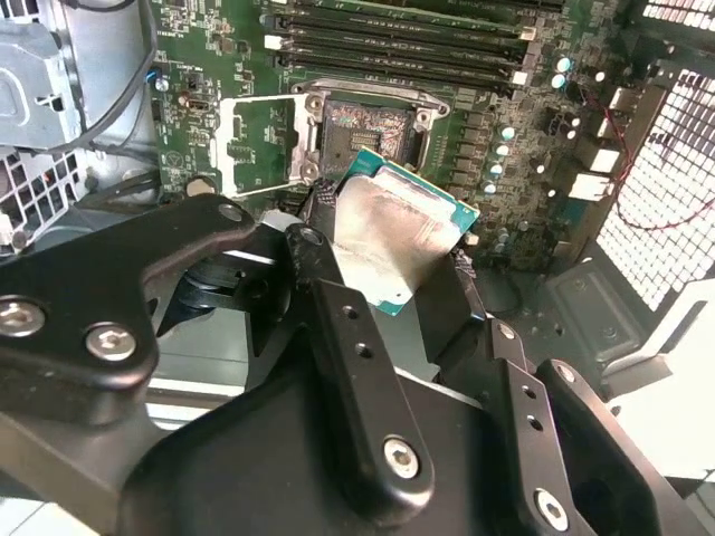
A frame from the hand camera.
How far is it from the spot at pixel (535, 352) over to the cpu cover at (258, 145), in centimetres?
~23.1 cm.
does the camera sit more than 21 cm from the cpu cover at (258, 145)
Yes.
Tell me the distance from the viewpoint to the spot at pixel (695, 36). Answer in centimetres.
~21.0 cm.
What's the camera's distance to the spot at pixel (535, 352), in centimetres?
~28.9 cm.
